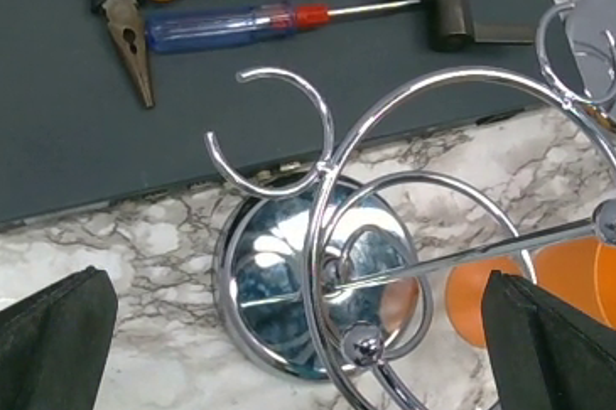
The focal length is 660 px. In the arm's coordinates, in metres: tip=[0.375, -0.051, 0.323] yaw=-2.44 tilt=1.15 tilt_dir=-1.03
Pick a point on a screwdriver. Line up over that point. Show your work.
Screwdriver: at (203, 31)
Going straight down, the gripper lands at: (159, 344)
Gap right in the picture: about 0.009 m
Gap up in the picture: about 0.190 m
Picture right, in the arm's axes = (cos(yaw), sin(yaw)) = (cos(-2.44), sin(-2.44)) = (-0.764, -0.645)
Picture up, in the arm's axes = (-sin(yaw), cos(yaw)) = (0.645, -0.764)
Move = gap right * picture right + gap up * picture up = 0.009 * (-0.764, -0.645) + 0.190 * (0.645, -0.764) = (0.116, -0.151) m
Goal = tip + move = (0.375, -0.051) + (0.116, -0.151) = (0.491, -0.202) m
Length of the move = sqrt(0.116^2 + (-0.151)^2) = 0.190 m
Lined up already (within 0.02 m)? 0.190 >= 0.02, so no
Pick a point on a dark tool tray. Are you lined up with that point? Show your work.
Dark tool tray: at (63, 140)
Going straight down, the gripper lands at: (159, 344)
Gap right in the picture: about -0.067 m
Gap up in the picture: about 0.114 m
Picture right, in the arm's axes = (cos(yaw), sin(yaw)) = (cos(-2.44), sin(-2.44)) = (-0.764, -0.645)
Picture up, in the arm's axes = (-sin(yaw), cos(yaw)) = (0.645, -0.764)
Move = gap right * picture right + gap up * picture up = -0.067 * (-0.764, -0.645) + 0.114 * (0.645, -0.764) = (0.125, -0.044) m
Goal = tip + move = (0.375, -0.051) + (0.125, -0.044) = (0.500, -0.095) m
Length of the move = sqrt(0.125^2 + (-0.044)^2) = 0.133 m
Lined up (within 0.02 m)? 0.133 >= 0.02, so no
